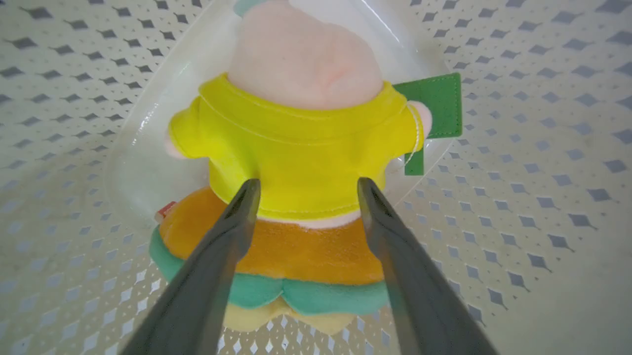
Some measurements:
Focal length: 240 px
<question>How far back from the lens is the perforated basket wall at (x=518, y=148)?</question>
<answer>12.8cm</answer>
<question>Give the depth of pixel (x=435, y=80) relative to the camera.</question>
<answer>13.1cm</answer>
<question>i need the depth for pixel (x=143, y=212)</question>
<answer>19.5cm</answer>
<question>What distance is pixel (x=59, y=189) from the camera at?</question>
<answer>14.7cm</answer>
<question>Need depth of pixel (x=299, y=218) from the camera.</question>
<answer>12.2cm</answer>
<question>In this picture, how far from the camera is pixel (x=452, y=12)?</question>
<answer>12.1cm</answer>
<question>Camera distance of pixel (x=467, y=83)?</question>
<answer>14.6cm</answer>
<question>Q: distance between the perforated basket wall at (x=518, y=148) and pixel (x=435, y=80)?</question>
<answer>5.9cm</answer>
